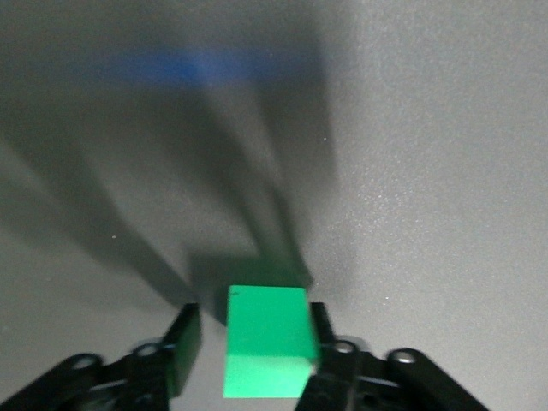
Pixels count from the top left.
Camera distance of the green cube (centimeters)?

13.2 cm

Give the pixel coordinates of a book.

book not visible

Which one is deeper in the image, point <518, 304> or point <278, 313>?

point <518, 304>

